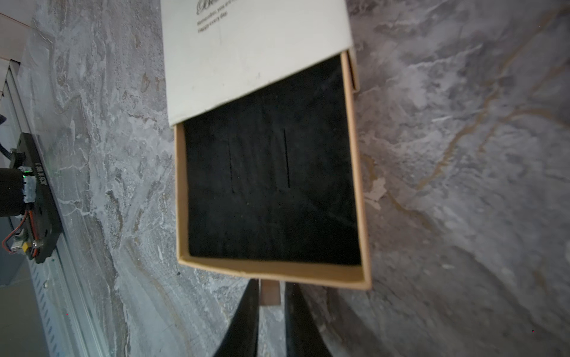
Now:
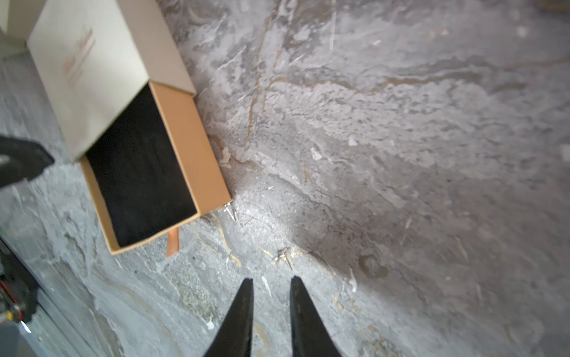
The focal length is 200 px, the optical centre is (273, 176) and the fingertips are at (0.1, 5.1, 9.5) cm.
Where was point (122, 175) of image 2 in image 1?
[223, 164]
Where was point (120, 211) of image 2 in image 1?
[204, 208]
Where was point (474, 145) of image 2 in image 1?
out of view
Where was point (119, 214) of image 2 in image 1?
[201, 212]
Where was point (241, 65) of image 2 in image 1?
[460, 71]
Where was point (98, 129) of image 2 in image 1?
[224, 96]
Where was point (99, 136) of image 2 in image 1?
[219, 105]
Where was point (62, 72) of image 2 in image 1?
[195, 9]
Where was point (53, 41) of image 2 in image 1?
out of view
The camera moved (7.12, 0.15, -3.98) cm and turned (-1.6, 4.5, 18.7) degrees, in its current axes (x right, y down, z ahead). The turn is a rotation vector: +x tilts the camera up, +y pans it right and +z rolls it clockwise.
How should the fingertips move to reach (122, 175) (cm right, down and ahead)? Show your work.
Match in image 1: (223, 164)
Lens distortion: small
Corrected for the turn = (223, 164) rotated by (1.6, -4.5, -18.7) degrees = (204, 178)
Parallax in x = 204 - 122 = 82 px
Pixels from centre = 204 - 273 = -69 px
Depth = (focal length × move right - pixels from centre × move ahead) / parallax = (200 × 7.12 - (-69) × (-3.98)) / 82 = (1424 - 274.62) / 82 = 1149.38 / 82 = 14.0 cm
Right of the camera = (x - centre x) × depth / focal length = (122 - 273) × 14.0 / 200 = -10.6 cm
Down from the camera = (y - centre y) × depth / focal length = (175 - 176) × 14.0 / 200 = -0.1 cm
Offset = (right, down, depth) - fingertips = (-10.6, -0.1, 14.0) - (0.1, 5.1, 9.5) = (-10.7, -5.2, 4.5) cm
Would the fingertips close on that exact spot? no
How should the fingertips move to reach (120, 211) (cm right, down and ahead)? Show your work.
Match in image 1: (204, 208)
Lens distortion: small
Corrected for the turn = (204, 208) rotated by (1.6, -4.5, -18.7) degrees = (200, 227)
Parallax in x = 200 - 120 = 80 px
Pixels from centre = 200 - 273 = -73 px
Depth = (focal length × move right - pixels from centre × move ahead) / parallax = (200 × 7.12 - (-73) × (-3.98)) / 80 = (1424 - 290.54) / 80 = 1133.46 / 80 = 14.2 cm
Right of the camera ≈ -10.9 cm
Down from the camera ≈ 2.3 cm
Offset = (right, down, depth) - fingertips = (-10.9, 2.3, 14.2) - (0.1, 5.1, 9.5) = (-11.0, -2.8, 4.7) cm
Would the fingertips close on that exact spot? no
